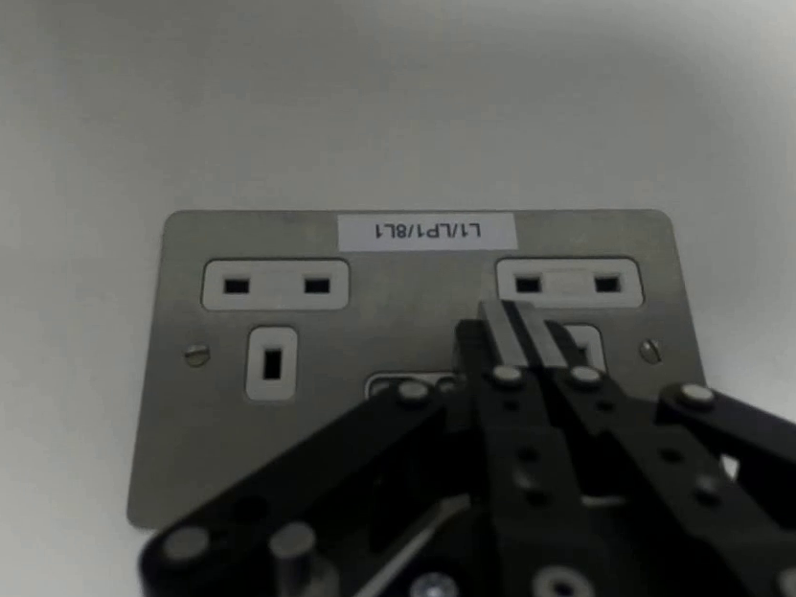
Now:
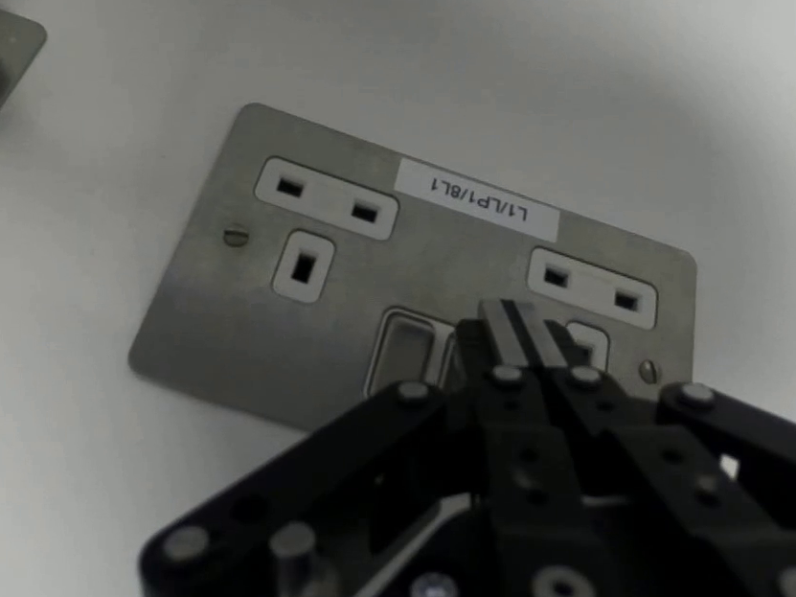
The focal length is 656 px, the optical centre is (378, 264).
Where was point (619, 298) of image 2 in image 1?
[599, 283]
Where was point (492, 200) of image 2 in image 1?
[441, 227]
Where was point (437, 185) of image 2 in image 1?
[381, 231]
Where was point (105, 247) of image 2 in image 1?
[75, 410]
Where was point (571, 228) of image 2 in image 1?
[530, 227]
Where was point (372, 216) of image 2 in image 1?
[325, 286]
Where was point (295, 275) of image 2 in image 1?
[266, 375]
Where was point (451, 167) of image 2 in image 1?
[391, 207]
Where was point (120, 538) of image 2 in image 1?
out of view
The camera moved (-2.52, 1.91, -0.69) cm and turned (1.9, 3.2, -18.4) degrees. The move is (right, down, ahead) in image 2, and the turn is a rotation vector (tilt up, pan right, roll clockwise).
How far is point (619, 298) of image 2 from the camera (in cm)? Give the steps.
Match in image 1: (599, 283)
Lens distortion: small
Corrected for the turn = (599, 283) rotated by (-1.9, -3.2, 18.4) degrees = (540, 366)
Shift in x = 540 − 619 = -79 px
Pixels from centre = 540 − 378 = 162 px
Depth = (focal length × move right − pixels from centre × move ahead) ÷ shift = (656 × (-2.52) − 162 × (-0.69)) ÷ (-79) = (-1653.12 − (-111.78)) ÷ (-79) = -1541.34 ÷ (-79) = 19.5 cm
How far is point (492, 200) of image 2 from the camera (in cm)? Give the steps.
Match in image 1: (441, 227)
Lens distortion: small
Corrected for the turn = (441, 227) rotated by (-1.9, -3.2, 18.4) degrees = (410, 264)
Shift in x = 410 − 492 = -82 px
Pixels from centre = 410 − 378 = 32 px
Depth = (focal length × move right − pixels from centre × move ahead) ÷ shift = (656 × (-2.52) − 32 × (-0.69)) ÷ (-82) = (-1653.12 − (-22.08)) ÷ (-82) = -1631.04 ÷ (-82) = 19.9 cm
